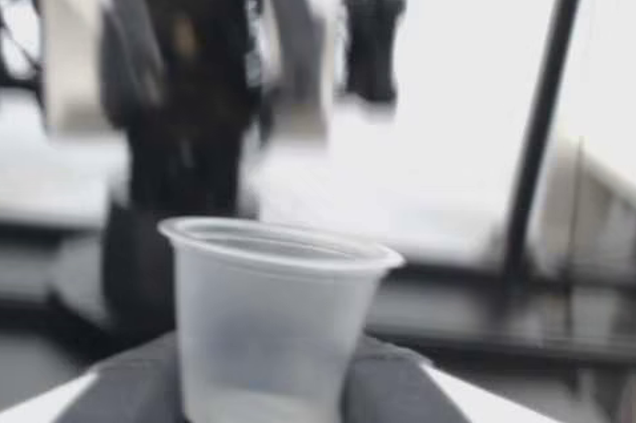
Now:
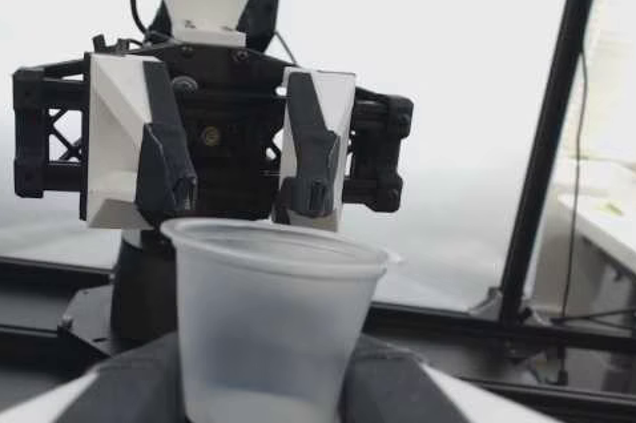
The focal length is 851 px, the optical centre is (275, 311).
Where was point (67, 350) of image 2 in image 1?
[54, 314]
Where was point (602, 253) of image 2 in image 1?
[608, 189]
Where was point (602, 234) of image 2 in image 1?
[607, 171]
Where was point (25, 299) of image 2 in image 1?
[12, 260]
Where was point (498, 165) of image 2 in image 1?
[500, 103]
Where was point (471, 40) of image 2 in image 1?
out of view
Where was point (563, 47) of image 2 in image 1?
out of view
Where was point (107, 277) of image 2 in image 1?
[95, 233]
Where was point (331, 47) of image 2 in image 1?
out of view
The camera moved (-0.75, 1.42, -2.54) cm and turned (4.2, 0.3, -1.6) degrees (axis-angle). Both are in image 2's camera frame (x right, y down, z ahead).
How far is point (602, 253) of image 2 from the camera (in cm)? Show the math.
Match in image 1: (608, 189)
Lens distortion: small
With the camera's turn undone = (608, 189) rotated by (-4.2, -0.3, 1.6) degrees = (603, 261)
Disparity in y = 261 − 253 = 8 px, too small to triangulate
Estimated depth ≈ 135.6 cm
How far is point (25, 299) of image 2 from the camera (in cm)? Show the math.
Match in image 1: (12, 260)
Lens distortion: small
With the camera's turn undone = (12, 260) rotated by (-4.2, -0.3, 1.6) degrees = (8, 315)
Disparity in x = 8 − 25 = -17 px
Pixels from centre = 8 − 275 = -267 px
Depth = (focal length × move right − pixels from centre × move ahead) ÷ disparity = (851 × (-0.75) − (-267) × (-2.54)) ÷ (-17) = (-638.25 − 678.18) ÷ (-17) = -1316.43 ÷ (-17) = 77.4 cm
